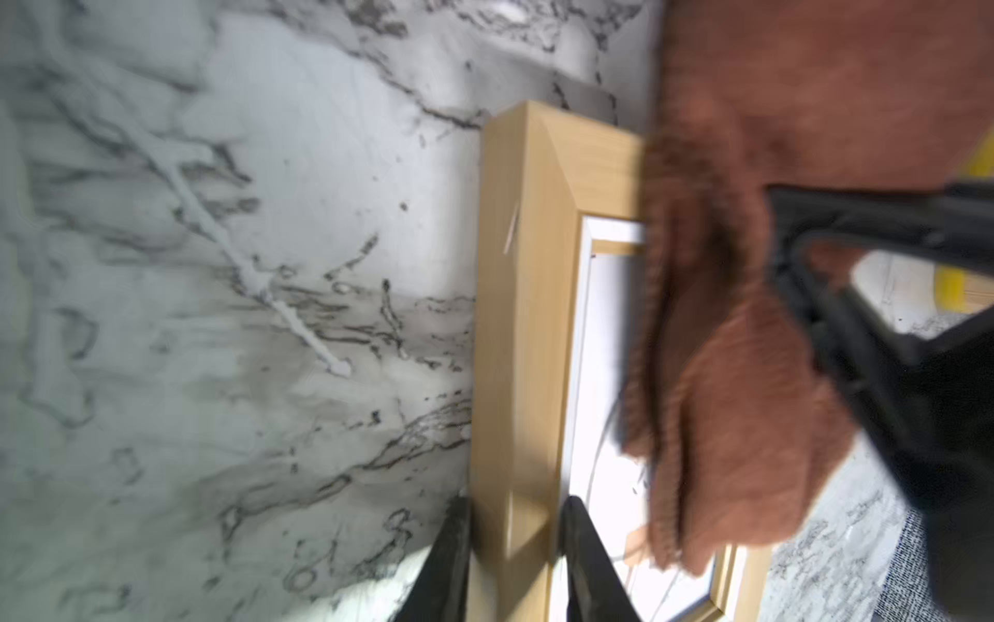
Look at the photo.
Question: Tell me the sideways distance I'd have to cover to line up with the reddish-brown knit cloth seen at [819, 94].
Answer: Right by 72 millimeters

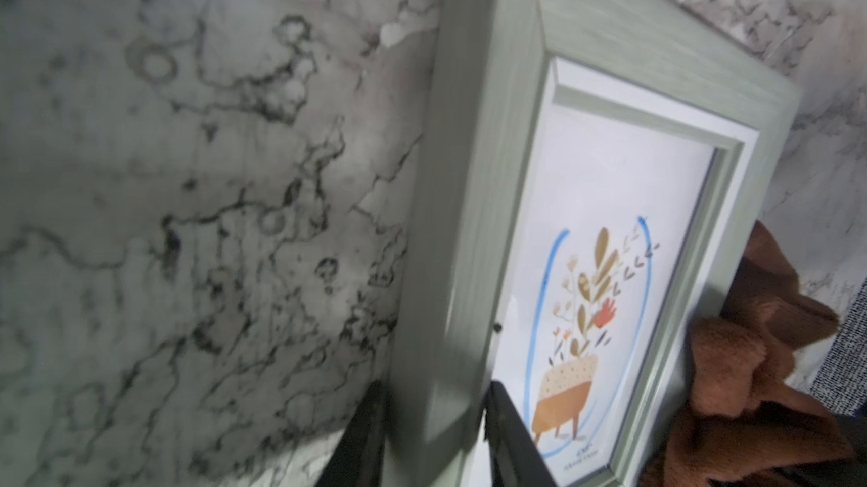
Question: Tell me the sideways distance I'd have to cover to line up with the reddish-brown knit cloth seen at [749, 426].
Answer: Right by 154 millimeters

